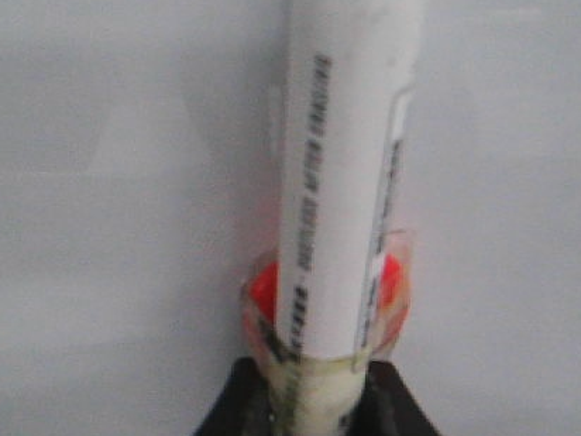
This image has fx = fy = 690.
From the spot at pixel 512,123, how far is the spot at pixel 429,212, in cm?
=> Approximately 1.9 cm.
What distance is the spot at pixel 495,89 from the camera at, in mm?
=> Approximately 97 mm.
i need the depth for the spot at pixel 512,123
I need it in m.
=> Approximately 0.101 m.
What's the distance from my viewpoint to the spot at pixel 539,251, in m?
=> Approximately 0.117 m.
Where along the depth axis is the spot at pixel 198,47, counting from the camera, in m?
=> Approximately 0.093 m.
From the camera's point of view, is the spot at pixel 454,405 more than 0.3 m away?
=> No.
